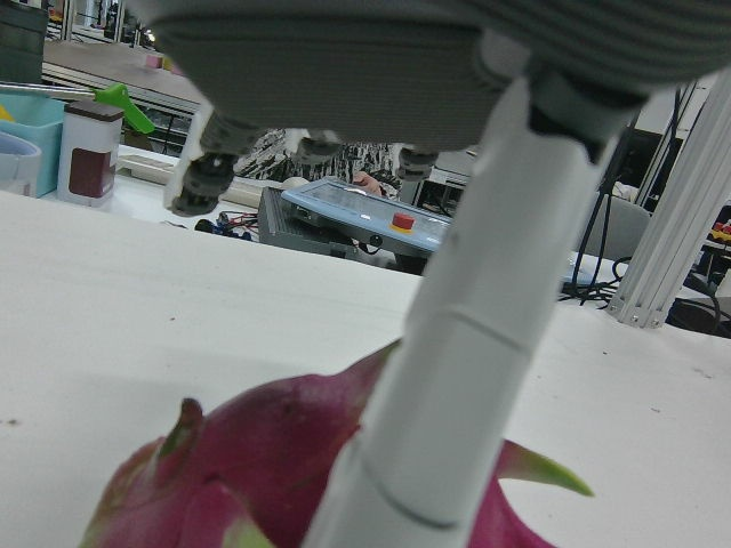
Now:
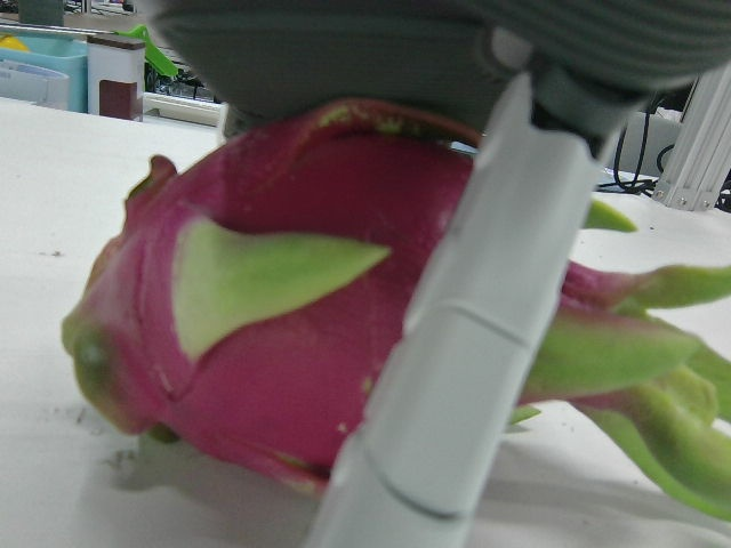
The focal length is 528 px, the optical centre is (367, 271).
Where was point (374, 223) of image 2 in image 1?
out of view
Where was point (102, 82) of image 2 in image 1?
[74, 152]
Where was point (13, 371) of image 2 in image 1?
out of view
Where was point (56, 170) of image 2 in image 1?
[19, 291]
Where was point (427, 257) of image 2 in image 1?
out of view
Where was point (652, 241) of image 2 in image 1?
[605, 371]
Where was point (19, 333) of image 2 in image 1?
out of view
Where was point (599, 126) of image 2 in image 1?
on the gripper
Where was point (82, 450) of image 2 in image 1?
out of view
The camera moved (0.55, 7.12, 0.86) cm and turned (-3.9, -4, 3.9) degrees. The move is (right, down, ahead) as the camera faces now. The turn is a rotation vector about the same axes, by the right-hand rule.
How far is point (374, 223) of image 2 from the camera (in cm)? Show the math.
In image 1: out of view, so can't triangulate
Estimated depth: about 9.2 cm
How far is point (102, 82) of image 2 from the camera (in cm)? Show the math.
In image 1: (74, 152)
Lens distortion: small
Without the rotation = (74, 152) rotated by (3.9, 4, -3.9) degrees = (108, 137)
Shift in y = 137 - 82 = 55 px
Pixels from centre = 137 - 271 = -134 px
Depth = (focal length * move down - pixels from centre * move ahead) / shift = (528 * 7.12 - (-134) * 0.86) / 55 = (3759.36 - (-115.24)) / 55 = 3874.6 / 55 = 70.4 cm
